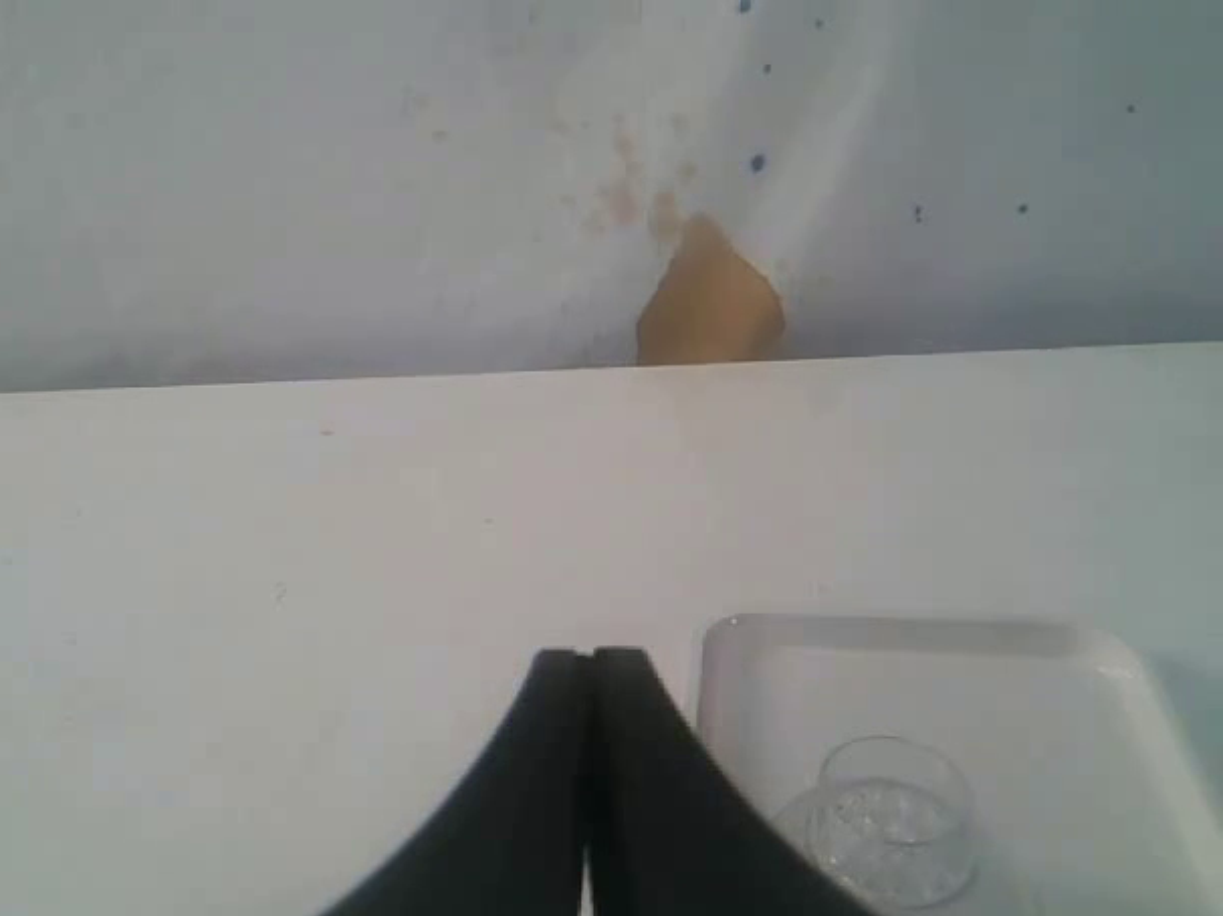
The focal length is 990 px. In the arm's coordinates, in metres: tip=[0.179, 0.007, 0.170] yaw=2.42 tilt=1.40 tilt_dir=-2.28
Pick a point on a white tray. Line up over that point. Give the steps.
White tray: at (1058, 731)
Going straight down, the gripper lands: below the image
Gap right in the image ≈ 0.165 m
Gap up in the image ≈ 0.183 m
Image right, in the arm's axes = (cos(yaw), sin(yaw)) = (cos(2.42), sin(2.42)) = (-0.751, 0.661)
Image up, in the arm's axes = (-sin(yaw), cos(yaw)) = (-0.661, -0.751)
Move = gap right × image right + gap up × image up = 0.165 × (-0.751, 0.661) + 0.183 × (-0.661, -0.751) = (-0.245, -0.028) m
Goal = tip + move = (0.179, 0.007) + (-0.245, -0.028) = (-0.066, -0.021) m
Distance to move = √((-0.245)² + (-0.028)²) = 0.247 m
Already lined up (within 0.02 m)? 0.247 ≥ 0.02, so no
